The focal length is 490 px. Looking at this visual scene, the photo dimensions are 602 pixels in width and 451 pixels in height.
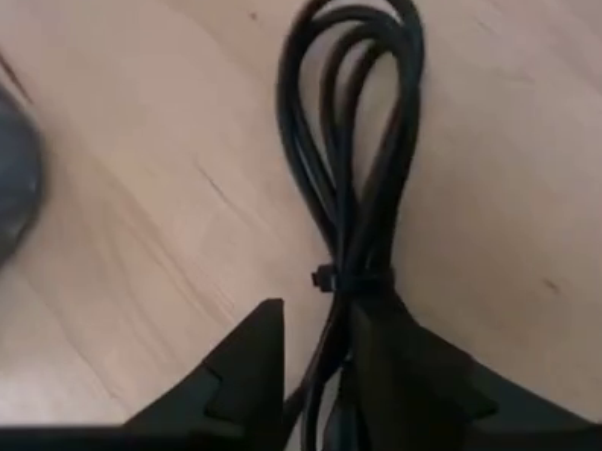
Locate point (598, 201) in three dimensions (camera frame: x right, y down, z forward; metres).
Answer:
(0.059, -0.005, 0.100)

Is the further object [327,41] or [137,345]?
[137,345]

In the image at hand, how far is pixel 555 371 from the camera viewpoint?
10.3 centimetres

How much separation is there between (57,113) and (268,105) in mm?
65

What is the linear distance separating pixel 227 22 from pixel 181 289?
6.9cm

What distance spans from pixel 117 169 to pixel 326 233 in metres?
0.063

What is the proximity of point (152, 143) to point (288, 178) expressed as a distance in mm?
40

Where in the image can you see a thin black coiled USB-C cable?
[351, 190]

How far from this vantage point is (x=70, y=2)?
0.135 m

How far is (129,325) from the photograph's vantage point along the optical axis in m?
0.134

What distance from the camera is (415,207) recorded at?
4.30 inches

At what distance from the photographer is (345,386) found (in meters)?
0.109

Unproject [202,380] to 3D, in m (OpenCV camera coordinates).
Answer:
(-0.013, 0.021, 0.066)

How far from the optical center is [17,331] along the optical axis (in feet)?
0.482

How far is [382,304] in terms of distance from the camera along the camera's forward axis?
3.99 inches

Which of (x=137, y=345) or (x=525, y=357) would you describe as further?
(x=137, y=345)

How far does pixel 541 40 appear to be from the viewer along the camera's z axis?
3.99 inches
